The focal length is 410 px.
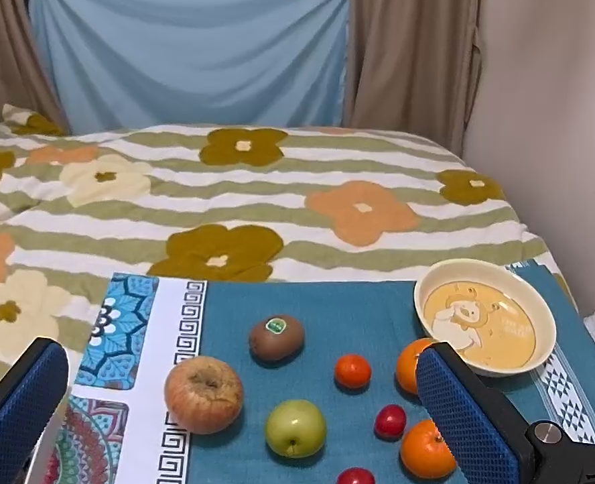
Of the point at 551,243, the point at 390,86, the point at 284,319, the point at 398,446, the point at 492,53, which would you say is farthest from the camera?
the point at 390,86

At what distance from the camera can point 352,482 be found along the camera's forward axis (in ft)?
0.985

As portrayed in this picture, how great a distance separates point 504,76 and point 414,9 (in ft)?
1.353

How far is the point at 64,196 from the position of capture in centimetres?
98.2

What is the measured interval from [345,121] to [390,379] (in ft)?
4.659

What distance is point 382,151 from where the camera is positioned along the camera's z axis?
1.319 meters

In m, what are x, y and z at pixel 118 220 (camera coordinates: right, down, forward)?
(-0.435, -0.052, 0.939)

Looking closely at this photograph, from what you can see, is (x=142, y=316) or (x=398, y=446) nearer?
(x=398, y=446)

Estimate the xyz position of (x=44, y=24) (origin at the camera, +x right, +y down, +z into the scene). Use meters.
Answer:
(-0.996, -0.882, 1.263)

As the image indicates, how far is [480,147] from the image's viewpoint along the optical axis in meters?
1.497

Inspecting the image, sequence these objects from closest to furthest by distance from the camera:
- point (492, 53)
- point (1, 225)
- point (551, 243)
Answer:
point (1, 225) → point (551, 243) → point (492, 53)

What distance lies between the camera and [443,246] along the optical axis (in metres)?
0.952

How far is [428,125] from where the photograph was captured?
166.5 centimetres

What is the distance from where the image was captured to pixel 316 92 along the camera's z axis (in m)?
1.667

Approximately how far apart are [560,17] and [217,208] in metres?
1.180

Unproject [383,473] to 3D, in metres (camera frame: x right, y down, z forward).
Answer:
(0.085, 0.211, 0.331)

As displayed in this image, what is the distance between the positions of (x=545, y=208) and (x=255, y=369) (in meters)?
1.141

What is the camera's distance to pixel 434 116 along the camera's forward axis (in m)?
1.631

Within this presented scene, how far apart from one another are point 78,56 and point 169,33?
0.391 metres

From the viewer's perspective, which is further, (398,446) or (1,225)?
(1,225)

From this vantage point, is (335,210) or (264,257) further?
(335,210)

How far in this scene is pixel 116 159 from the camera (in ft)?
3.756

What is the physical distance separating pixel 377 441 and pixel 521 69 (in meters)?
1.320
